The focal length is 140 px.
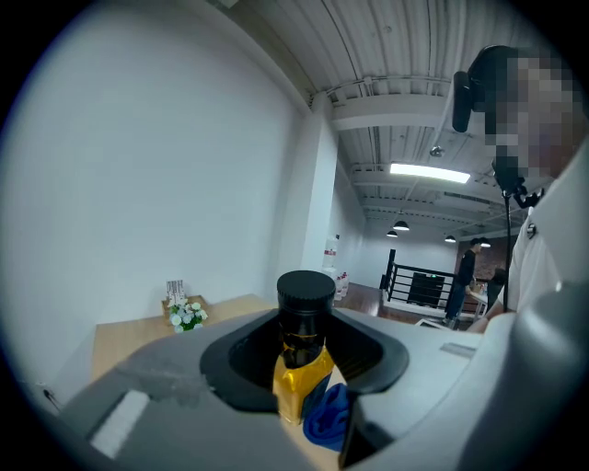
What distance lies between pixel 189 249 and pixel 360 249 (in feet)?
16.51

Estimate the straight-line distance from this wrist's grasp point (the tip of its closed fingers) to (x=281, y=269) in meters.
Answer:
1.20

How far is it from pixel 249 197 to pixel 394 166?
1917 millimetres

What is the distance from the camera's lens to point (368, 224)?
4.69 m

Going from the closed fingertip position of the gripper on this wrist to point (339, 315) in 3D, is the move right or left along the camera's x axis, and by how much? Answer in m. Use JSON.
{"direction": "right", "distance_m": 0.022}

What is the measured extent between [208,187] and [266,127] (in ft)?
2.22

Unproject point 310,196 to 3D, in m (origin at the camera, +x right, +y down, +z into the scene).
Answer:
(0.120, -0.353, 1.182)

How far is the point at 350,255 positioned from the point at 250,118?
386.2 centimetres

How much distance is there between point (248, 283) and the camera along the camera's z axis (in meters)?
1.00

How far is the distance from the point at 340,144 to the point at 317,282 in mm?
2724

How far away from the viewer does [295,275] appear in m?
0.10

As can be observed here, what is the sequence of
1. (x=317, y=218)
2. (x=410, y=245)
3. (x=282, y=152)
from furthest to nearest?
(x=410, y=245)
(x=317, y=218)
(x=282, y=152)

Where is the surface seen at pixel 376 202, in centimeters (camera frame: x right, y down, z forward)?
(265.4, -112.7, 418.2)

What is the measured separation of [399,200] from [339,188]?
9.215 feet

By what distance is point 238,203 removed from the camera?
2.796ft

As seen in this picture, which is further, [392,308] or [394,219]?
[394,219]

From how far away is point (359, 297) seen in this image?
10.310ft

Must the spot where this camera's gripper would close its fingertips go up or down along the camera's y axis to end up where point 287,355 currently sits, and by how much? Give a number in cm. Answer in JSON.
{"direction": "down", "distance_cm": 4.5}

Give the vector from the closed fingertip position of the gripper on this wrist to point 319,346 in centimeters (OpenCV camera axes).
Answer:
(1.1, 3.6, -1.5)

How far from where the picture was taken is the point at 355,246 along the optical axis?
4271 millimetres

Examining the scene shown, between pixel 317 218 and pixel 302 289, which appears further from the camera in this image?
pixel 317 218

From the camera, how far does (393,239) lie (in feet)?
14.11

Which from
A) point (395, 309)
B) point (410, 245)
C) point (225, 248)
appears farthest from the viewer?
point (410, 245)

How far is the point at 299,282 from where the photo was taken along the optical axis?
0.314ft

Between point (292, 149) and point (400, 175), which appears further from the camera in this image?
point (400, 175)

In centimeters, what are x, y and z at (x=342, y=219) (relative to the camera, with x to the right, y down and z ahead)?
(101.3, -38.2, 296.6)

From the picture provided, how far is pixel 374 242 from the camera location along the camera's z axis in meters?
4.58
